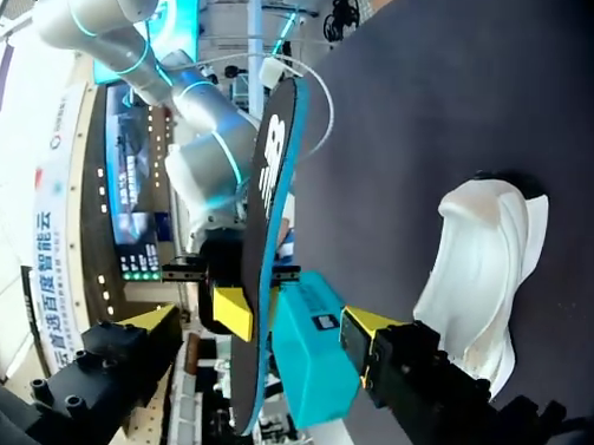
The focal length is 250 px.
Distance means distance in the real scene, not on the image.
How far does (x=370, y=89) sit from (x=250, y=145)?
0.263 meters

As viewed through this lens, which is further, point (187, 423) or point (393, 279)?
point (187, 423)

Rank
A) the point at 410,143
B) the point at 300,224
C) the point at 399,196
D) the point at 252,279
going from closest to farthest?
1. the point at 252,279
2. the point at 410,143
3. the point at 399,196
4. the point at 300,224

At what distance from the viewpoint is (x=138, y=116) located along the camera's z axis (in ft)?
18.716

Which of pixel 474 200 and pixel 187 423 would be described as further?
pixel 187 423

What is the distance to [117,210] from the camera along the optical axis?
626.9 cm

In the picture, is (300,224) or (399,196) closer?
(399,196)

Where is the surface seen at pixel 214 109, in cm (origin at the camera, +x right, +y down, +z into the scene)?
(-14.2, -20.2, 39.3)

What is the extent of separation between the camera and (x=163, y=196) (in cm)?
673.5

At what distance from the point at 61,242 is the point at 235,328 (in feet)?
25.288

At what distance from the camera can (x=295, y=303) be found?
599mm

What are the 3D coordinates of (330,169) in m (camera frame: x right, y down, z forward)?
(0.091, -0.141, 0.658)

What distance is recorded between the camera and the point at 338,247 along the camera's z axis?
63.6 cm

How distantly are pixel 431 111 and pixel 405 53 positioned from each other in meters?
0.112

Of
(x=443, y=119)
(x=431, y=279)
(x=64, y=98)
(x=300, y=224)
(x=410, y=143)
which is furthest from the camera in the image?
(x=64, y=98)

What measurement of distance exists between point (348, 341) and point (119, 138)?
8.012m

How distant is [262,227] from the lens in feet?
0.419

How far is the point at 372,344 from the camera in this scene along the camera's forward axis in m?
0.083

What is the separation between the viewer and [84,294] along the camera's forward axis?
4469 mm

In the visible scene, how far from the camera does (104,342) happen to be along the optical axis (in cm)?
5.5

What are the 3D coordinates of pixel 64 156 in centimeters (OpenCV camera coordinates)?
(-608.4, -174.9, 428.7)

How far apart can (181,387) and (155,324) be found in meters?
7.178

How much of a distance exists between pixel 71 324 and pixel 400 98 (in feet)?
25.464
